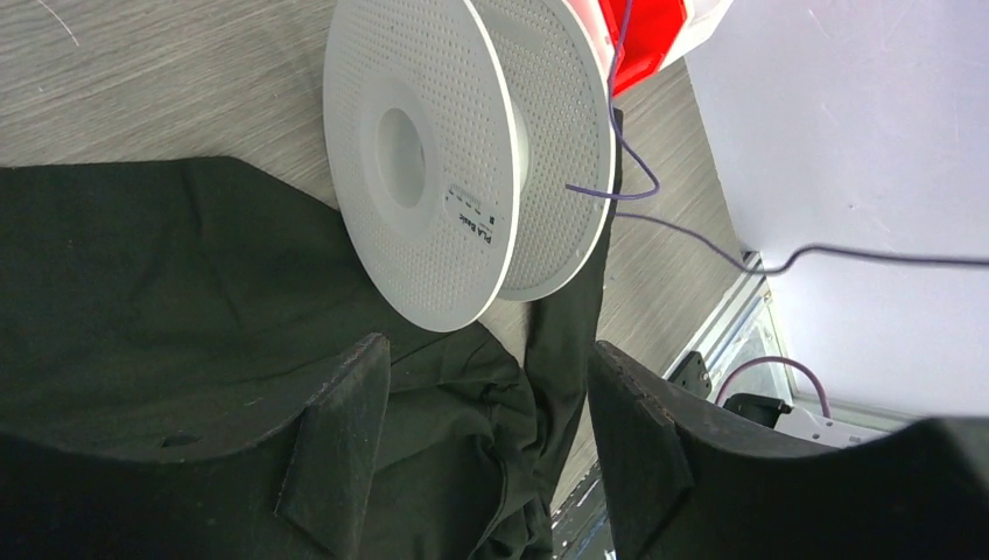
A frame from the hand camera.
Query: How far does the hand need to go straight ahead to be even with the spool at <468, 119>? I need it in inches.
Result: 4.5 in
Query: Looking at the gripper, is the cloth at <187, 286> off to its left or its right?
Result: left
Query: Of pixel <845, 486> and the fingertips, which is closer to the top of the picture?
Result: the fingertips
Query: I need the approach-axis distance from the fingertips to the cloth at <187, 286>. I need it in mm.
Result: 108 mm
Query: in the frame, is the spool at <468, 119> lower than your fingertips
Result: no
